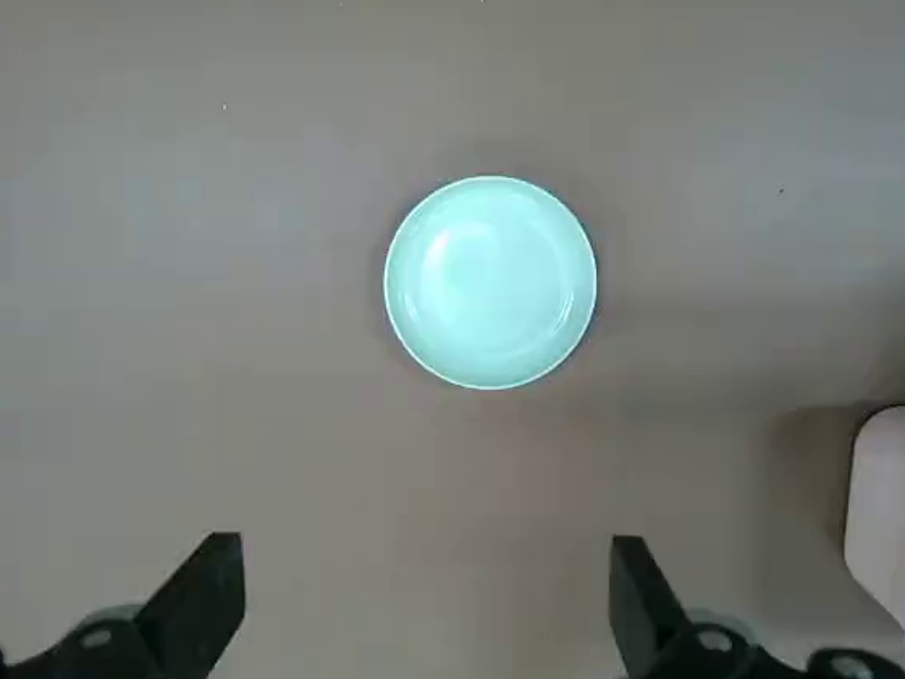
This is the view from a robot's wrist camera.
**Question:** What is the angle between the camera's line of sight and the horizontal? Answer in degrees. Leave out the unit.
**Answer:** 82

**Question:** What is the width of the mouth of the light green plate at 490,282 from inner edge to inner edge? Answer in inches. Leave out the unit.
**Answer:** 7.2

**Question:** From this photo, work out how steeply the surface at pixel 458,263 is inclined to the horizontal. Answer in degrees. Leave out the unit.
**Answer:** 3

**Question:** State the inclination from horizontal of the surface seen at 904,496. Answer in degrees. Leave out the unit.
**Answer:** 79

